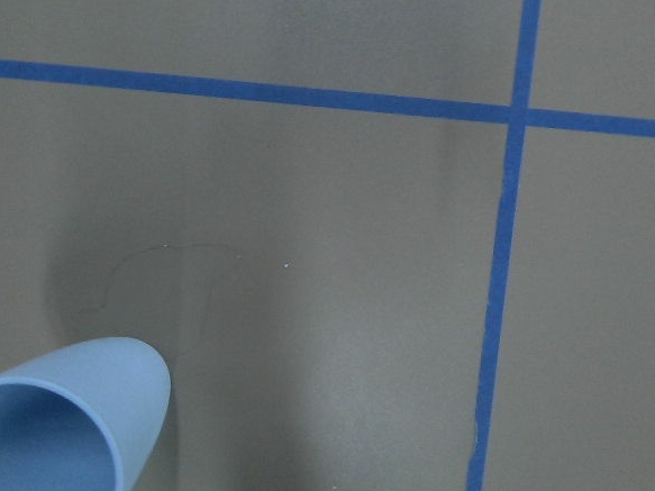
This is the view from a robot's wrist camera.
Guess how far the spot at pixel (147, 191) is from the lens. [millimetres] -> Around 303 millimetres.
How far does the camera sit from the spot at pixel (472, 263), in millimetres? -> About 309 millimetres.
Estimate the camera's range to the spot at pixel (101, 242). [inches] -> Around 12.1 inches.
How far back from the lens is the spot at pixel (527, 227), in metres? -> It's roughly 0.306 metres from the lens.
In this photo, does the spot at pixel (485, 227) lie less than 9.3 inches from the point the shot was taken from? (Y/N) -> N
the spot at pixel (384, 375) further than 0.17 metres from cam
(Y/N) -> Y
